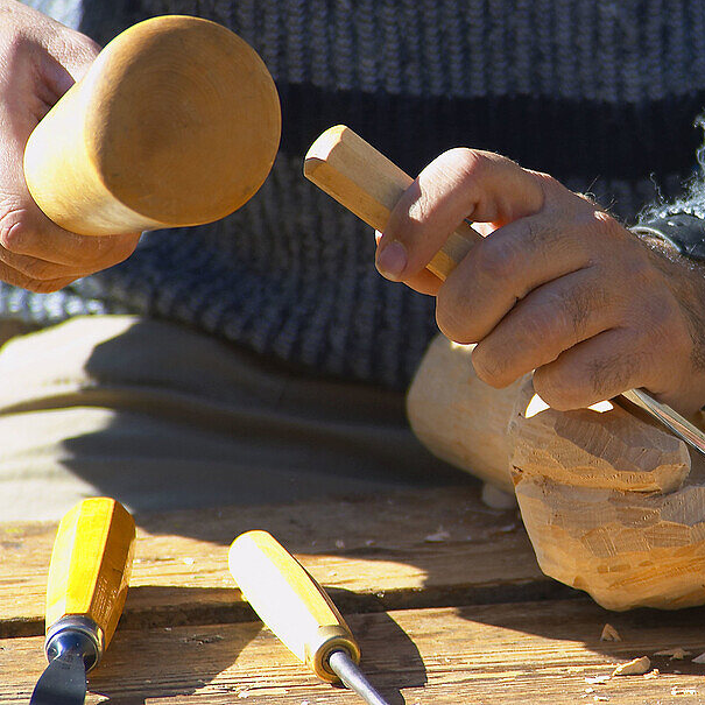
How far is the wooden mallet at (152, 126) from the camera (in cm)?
276.4
